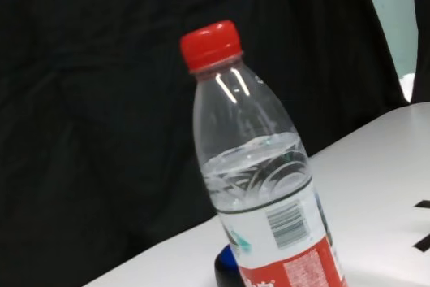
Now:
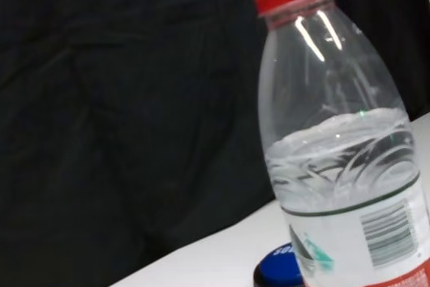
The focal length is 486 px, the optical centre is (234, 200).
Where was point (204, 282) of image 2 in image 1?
[178, 271]
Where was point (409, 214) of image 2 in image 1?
[301, 209]
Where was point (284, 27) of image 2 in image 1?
[208, 80]
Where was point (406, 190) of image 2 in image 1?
[298, 193]
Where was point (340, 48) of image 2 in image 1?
[247, 94]
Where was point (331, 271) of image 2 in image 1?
[250, 253]
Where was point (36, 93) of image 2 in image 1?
[27, 113]
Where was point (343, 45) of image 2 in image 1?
[250, 91]
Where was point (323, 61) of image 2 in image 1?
[236, 103]
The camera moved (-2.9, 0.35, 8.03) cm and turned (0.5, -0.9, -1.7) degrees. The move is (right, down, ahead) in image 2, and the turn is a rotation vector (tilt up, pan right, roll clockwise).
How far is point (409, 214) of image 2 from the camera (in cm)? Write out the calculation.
Same point in image 1: (301, 209)
Lens distortion: small
Corrected for the turn = (301, 209) rotated by (-0.5, 0.9, 1.7) degrees = (308, 215)
Shift in x = 308 - 409 = -101 px
Pixels from centre = 308 - 234 = 74 px
Depth = (focal length × move right - pixels from centre × move ahead) / shift = (486 × (-2.9) - 74 × 8.03) / (-101) = (-1409.4 - 594.22) / (-101) = -2003.62 / (-101) = 19.8 cm
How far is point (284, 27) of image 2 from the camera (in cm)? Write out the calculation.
Same point in image 1: (208, 80)
Lens distortion: small
Corrected for the turn = (208, 80) rotated by (-0.5, 0.9, 1.7) degrees = (219, 84)
Shift in x = 219 - 284 = -65 px
Pixels from centre = 219 - 234 = -15 px
Depth = (focal length × move right - pixels from centre × move ahead) / shift = (486 × (-2.9) - (-15) × 8.03) / (-65) = (-1409.4 - (-120.45)) / (-65) = -1288.95 / (-65) = 19.8 cm
